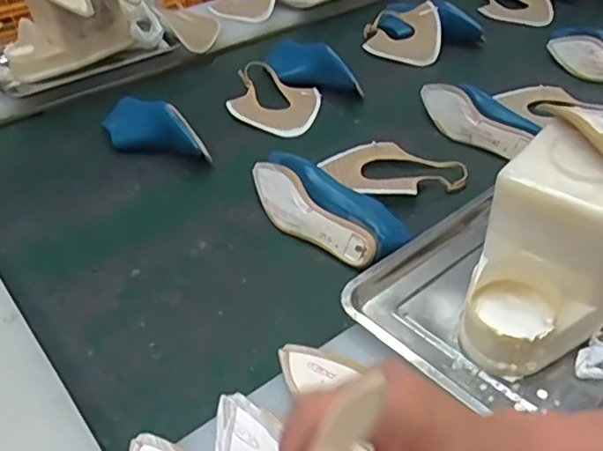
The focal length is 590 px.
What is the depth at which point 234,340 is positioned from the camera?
2.335 feet

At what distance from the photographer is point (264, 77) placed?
1.295 m

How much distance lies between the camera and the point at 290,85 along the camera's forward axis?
1.312m

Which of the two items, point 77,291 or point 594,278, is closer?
point 594,278

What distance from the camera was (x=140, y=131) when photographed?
3.473ft

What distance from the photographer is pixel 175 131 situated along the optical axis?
40.69 inches

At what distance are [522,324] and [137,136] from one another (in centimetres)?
74.9

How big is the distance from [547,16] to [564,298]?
1.242 m

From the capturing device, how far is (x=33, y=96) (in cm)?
122.5

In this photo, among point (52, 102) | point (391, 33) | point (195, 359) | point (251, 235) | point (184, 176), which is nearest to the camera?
point (195, 359)

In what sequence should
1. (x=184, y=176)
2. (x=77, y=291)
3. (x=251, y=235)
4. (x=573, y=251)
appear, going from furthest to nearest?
(x=184, y=176)
(x=251, y=235)
(x=77, y=291)
(x=573, y=251)

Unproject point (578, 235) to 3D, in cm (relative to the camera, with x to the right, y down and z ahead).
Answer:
(26.3, 1.0, 55.5)

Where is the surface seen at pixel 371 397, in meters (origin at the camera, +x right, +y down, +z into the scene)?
(0.029, 0.072, 0.245)

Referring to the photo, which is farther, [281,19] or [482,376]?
[281,19]

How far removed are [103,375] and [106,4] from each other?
34.81 inches

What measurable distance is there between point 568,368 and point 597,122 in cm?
25.1

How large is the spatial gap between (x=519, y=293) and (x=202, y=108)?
0.801 m

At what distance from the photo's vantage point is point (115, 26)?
1.284m

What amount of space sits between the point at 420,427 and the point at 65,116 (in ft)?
3.728

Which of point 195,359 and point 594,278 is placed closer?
point 594,278

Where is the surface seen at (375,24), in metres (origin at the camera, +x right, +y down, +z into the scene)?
(0.195, -0.527, 1.530)

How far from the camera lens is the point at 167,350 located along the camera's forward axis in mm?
702

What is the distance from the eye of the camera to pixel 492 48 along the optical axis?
1419mm
